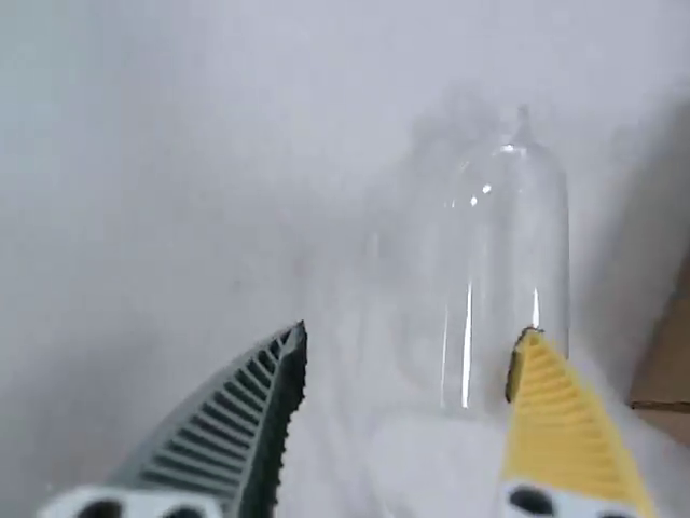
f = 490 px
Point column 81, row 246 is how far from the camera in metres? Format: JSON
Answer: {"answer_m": 0.175}
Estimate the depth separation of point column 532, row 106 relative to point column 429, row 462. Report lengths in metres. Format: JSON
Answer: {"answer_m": 0.032}
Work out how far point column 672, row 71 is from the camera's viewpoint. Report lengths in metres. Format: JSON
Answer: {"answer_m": 0.210}
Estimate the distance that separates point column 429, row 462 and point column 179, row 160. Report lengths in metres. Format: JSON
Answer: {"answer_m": 0.142}
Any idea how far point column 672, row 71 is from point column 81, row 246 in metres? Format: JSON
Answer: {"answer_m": 0.250}
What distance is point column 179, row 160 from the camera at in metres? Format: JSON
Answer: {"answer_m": 0.184}
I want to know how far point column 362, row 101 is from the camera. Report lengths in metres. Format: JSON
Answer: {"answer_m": 0.195}
